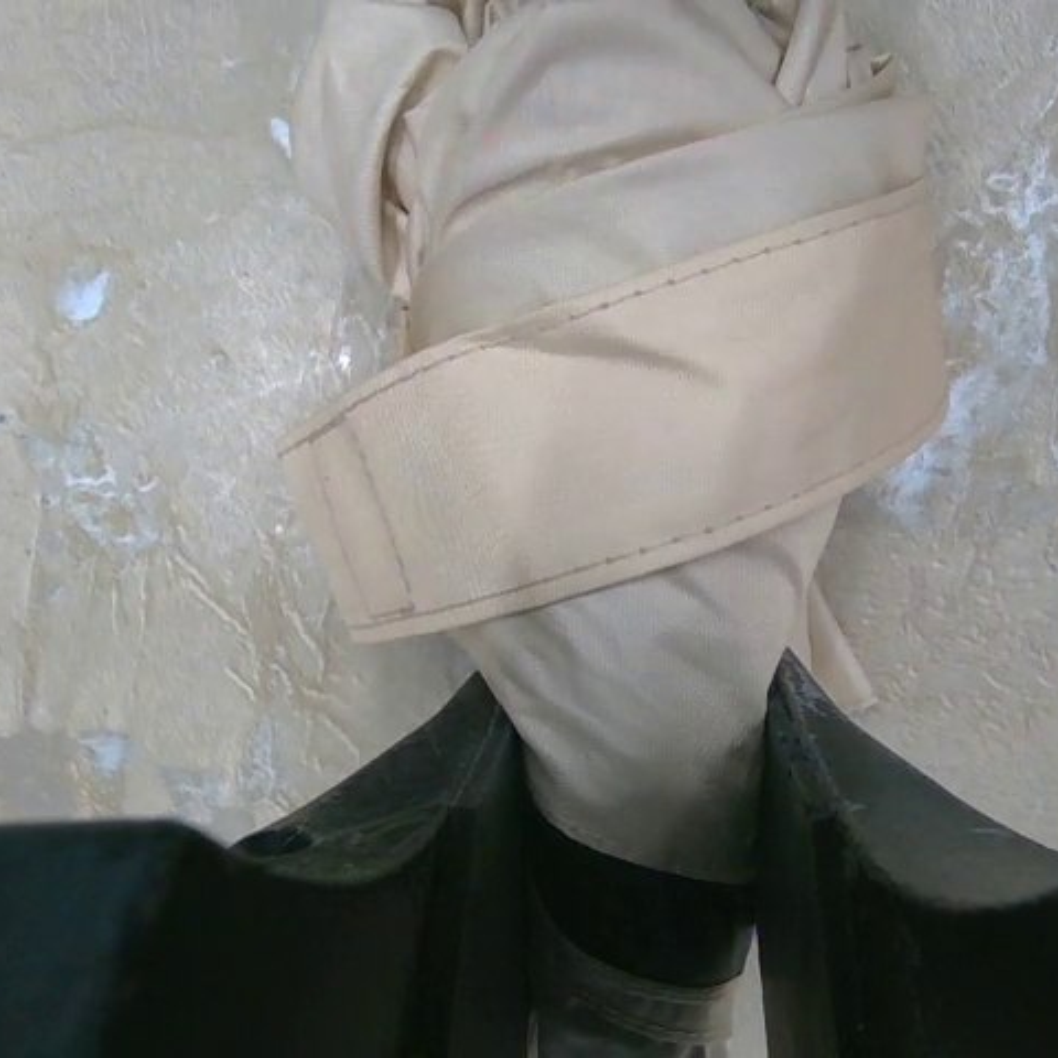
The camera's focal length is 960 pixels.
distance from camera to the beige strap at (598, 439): 10.0 centimetres
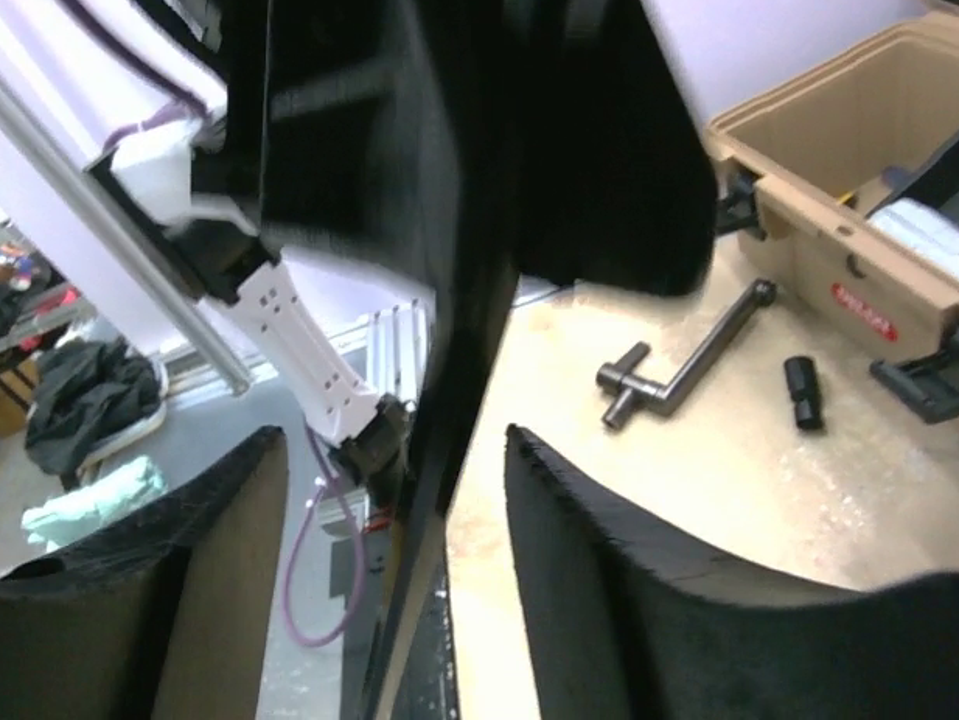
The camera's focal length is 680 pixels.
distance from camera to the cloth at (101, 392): 96.5 centimetres
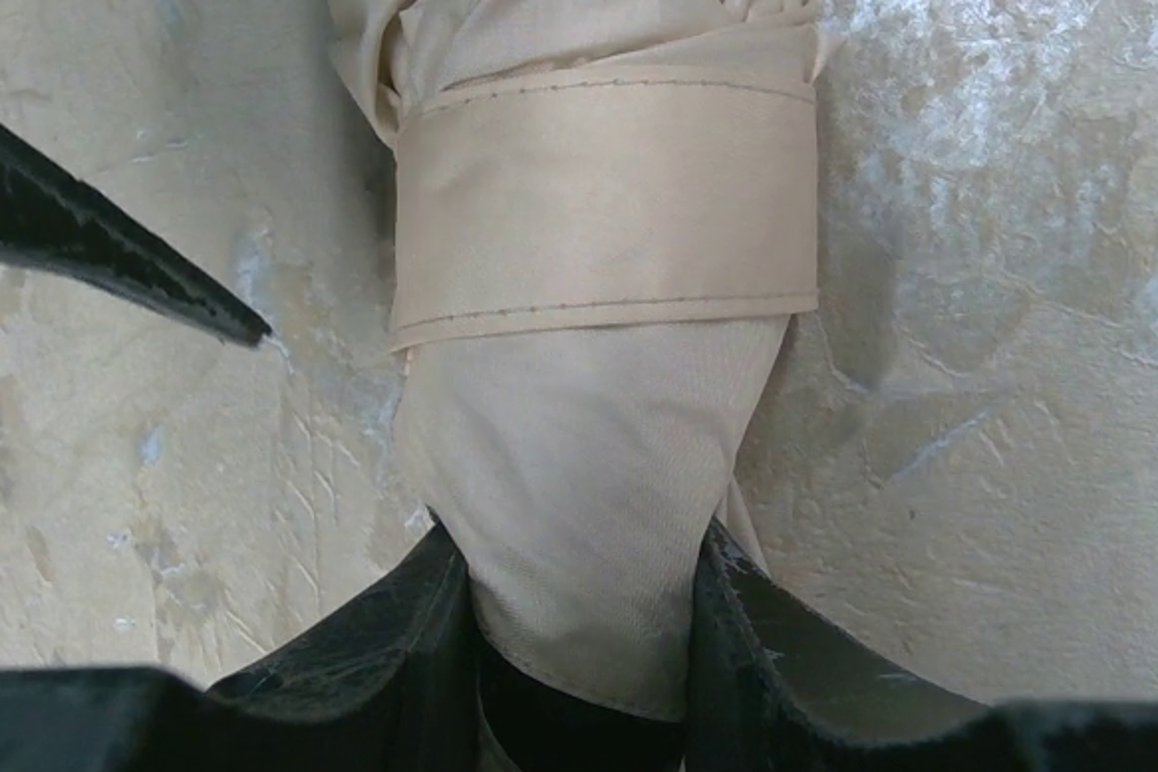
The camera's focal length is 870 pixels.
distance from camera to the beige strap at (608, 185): 10.0 centimetres
